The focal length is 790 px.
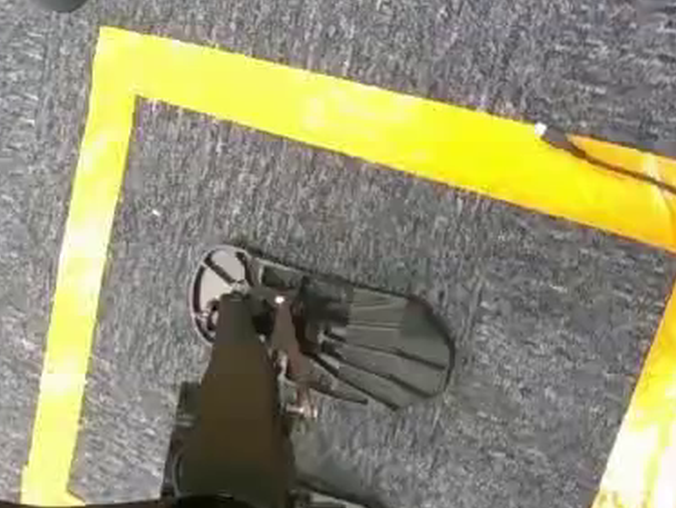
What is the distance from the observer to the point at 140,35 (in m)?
0.732

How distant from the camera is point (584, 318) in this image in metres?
0.612

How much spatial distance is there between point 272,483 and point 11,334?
609mm

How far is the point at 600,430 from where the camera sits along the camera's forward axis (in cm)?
62.0

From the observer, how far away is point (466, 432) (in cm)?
66.1

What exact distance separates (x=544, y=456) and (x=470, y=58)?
303 mm

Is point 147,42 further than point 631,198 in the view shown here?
Yes

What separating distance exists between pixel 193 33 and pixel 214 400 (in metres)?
0.395

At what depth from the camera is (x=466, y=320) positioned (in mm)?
646

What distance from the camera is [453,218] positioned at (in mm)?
638

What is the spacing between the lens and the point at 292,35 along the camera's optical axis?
2.191 ft

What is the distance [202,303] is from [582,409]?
32.5 cm

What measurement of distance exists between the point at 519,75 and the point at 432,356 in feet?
0.736

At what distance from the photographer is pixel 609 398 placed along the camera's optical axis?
0.614 meters

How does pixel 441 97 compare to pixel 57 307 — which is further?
pixel 57 307

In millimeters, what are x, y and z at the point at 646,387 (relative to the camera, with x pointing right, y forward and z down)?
(208, 603, 91)

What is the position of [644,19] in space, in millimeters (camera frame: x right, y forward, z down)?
(202, 566, -159)

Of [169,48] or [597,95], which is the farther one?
[169,48]

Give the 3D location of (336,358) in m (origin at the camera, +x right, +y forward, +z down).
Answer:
(-0.004, 0.670, 0.085)

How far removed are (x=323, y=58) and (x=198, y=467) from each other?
1.315 feet

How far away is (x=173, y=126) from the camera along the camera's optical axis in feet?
2.404
